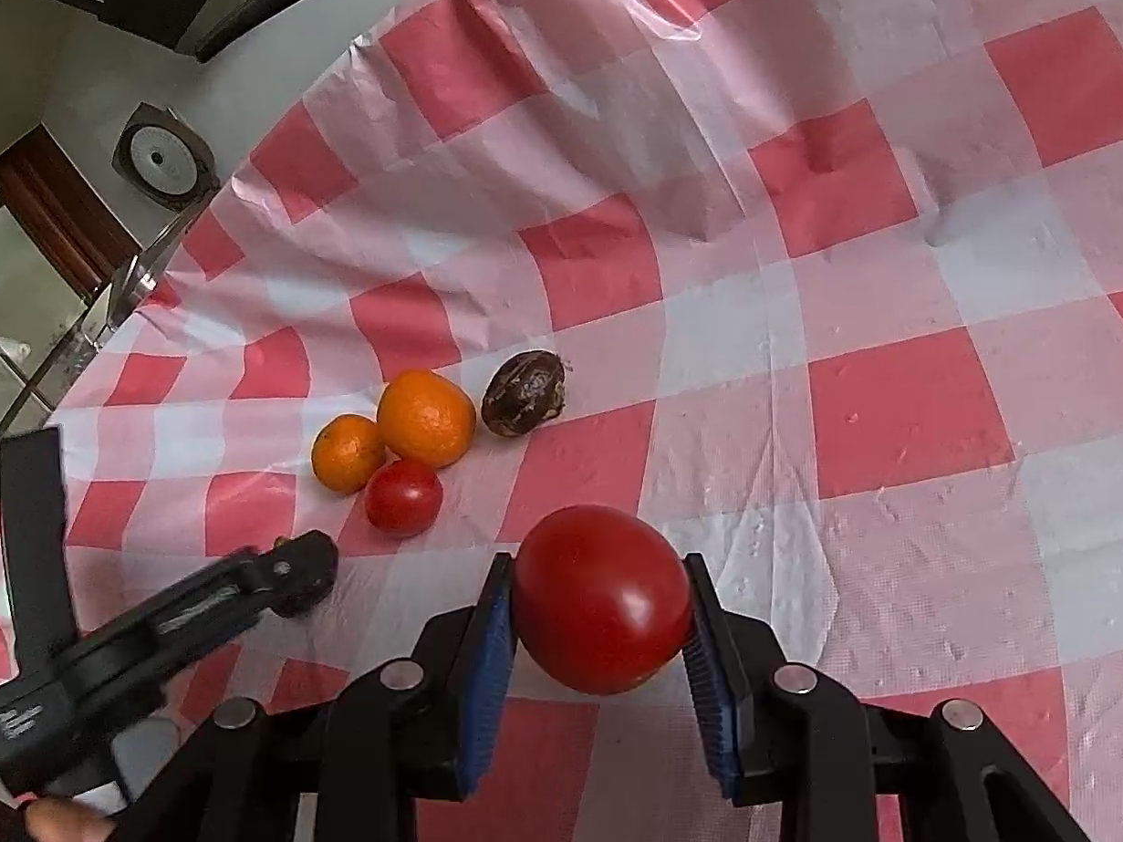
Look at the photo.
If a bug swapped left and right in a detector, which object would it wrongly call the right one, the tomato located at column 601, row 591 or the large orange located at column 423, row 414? the large orange
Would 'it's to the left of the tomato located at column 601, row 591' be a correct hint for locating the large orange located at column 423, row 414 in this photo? yes
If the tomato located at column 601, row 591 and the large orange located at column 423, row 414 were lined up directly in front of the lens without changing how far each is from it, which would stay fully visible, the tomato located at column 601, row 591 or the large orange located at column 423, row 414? the tomato
